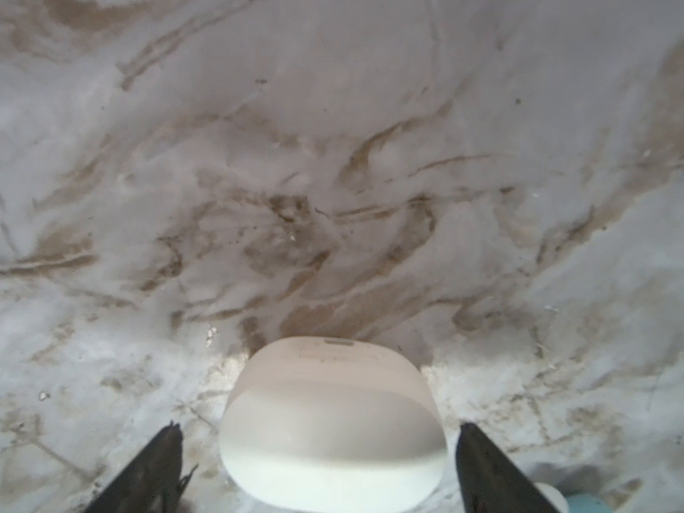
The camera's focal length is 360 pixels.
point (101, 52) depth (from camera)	3.4in.
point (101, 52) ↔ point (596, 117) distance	4.9in.
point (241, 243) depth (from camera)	4.0in.
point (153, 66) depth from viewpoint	3.4in.
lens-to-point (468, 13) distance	3.3in.
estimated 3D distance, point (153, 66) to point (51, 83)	1.1in.
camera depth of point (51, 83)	3.4in.
